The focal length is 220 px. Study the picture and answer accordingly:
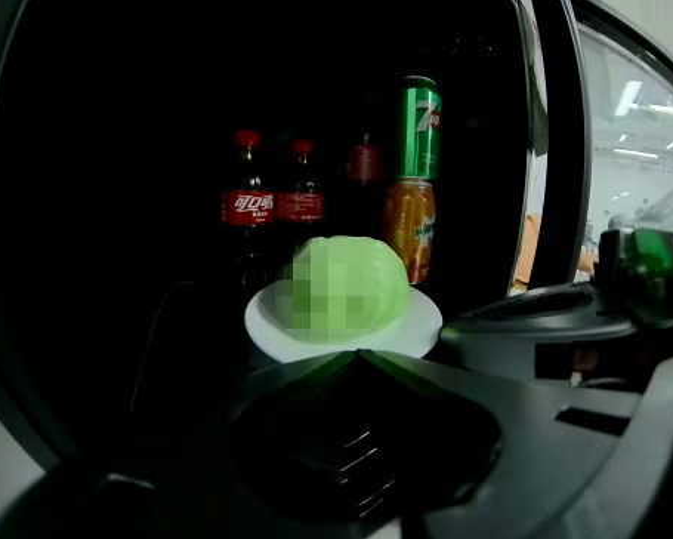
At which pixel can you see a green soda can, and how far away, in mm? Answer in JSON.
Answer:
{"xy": [420, 129], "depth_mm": 191}

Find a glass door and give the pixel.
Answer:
(607,136)

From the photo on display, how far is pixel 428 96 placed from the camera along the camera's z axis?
177mm

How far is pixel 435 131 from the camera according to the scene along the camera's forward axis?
19.3cm

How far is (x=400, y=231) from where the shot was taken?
0.760 ft

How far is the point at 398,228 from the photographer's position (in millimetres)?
232

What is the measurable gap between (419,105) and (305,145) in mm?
136

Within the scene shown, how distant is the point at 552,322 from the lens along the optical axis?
3.55 inches

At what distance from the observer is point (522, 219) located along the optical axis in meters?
0.194

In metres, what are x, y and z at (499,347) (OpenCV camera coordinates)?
(0.094, 0.049, 0.112)

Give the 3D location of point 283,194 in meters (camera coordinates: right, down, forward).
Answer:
(-0.063, -0.086, 0.248)

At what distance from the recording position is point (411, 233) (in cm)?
22.8

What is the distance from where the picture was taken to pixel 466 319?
5.26 inches
